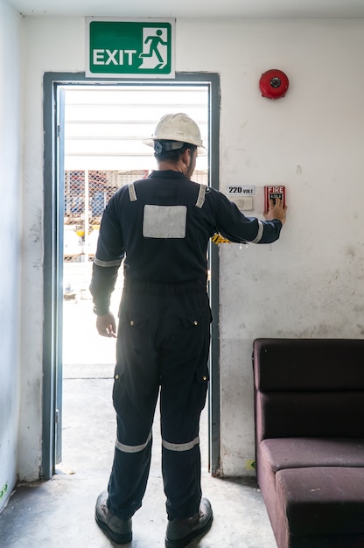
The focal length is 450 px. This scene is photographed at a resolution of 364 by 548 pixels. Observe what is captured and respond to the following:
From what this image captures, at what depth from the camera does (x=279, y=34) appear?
2451 mm

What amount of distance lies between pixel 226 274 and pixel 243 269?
10 cm

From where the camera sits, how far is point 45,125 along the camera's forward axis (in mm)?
2467

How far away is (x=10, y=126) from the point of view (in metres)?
2.29

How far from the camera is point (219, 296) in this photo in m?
2.51

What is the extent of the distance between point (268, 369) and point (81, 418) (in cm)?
179

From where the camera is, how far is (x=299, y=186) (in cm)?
248

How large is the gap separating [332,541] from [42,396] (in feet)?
5.34

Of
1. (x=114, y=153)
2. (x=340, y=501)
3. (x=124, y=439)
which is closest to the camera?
(x=340, y=501)

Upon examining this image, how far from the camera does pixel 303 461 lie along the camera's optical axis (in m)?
1.89

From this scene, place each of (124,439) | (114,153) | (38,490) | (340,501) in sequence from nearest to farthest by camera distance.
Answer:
(340,501), (124,439), (38,490), (114,153)

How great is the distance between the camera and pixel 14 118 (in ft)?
7.67

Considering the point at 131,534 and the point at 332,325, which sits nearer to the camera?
the point at 131,534

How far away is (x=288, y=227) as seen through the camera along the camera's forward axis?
8.18 feet

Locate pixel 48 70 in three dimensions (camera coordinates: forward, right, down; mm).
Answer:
(2449, -734, -1118)

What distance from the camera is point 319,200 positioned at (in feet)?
8.14

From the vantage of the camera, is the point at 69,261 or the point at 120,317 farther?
the point at 69,261

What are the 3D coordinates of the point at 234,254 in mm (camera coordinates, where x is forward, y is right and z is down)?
(2506, 298, -111)

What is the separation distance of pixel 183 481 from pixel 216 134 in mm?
1769

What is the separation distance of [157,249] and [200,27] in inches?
54.7

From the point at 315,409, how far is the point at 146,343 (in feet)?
3.14

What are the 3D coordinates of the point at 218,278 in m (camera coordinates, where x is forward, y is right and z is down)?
(2.51, 0.20, 0.03)

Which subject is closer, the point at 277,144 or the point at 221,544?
the point at 221,544
